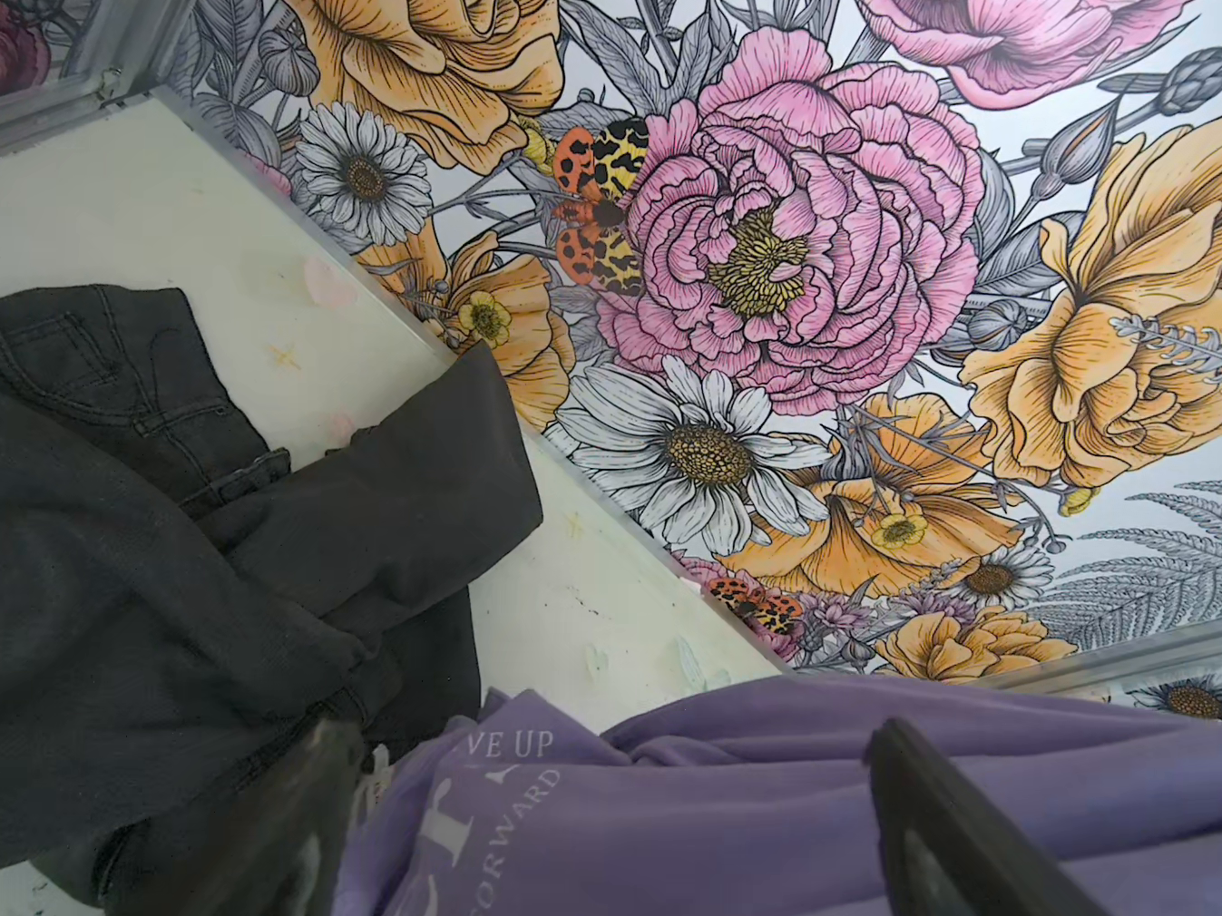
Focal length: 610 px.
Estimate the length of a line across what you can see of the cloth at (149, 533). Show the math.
Real size ≈ 30.4 cm
Edges: (143, 292), (158, 812)
Size in pixels = √((158 − 143)² + (812 − 292)²) = 520 px
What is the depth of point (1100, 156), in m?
0.485
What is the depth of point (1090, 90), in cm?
46.0
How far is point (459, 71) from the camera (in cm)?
51.1
